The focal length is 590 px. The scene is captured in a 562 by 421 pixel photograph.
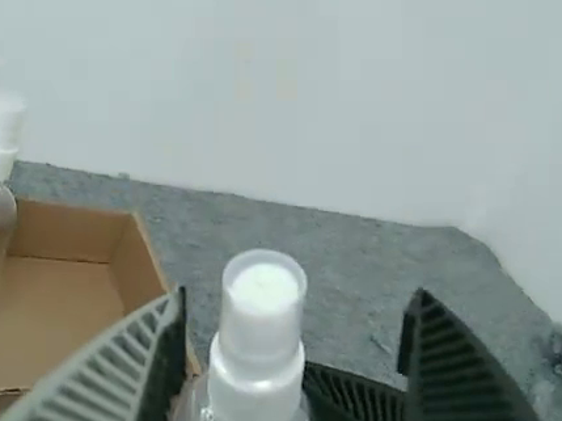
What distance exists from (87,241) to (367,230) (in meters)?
0.378

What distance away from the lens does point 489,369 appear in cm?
9.8

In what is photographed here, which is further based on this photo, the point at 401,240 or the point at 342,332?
the point at 401,240

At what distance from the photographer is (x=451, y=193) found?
2.679ft

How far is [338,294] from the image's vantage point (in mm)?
566

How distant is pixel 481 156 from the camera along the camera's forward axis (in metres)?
0.795

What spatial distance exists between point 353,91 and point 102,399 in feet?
1.875

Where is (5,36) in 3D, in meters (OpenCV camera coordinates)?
(-0.212, -0.134, 0.448)

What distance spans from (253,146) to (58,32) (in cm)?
22.8

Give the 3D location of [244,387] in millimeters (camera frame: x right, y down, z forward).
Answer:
(-8, 38, 127)

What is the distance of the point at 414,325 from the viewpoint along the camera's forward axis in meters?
0.110

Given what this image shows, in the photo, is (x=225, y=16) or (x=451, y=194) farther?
(x=451, y=194)

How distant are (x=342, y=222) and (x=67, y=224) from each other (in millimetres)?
368

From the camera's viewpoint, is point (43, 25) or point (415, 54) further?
point (415, 54)

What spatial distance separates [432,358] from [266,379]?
40 millimetres

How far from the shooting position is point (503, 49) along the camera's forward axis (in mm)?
689

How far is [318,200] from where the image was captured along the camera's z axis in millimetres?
710

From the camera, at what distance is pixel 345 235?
0.673 m

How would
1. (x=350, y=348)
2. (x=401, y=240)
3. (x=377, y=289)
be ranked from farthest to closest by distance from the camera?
(x=401, y=240)
(x=377, y=289)
(x=350, y=348)

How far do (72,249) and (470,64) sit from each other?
19.28 inches

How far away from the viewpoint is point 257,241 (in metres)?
0.578

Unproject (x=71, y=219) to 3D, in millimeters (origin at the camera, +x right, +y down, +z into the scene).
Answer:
(-146, 6, 405)

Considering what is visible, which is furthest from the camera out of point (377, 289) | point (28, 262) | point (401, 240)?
point (401, 240)
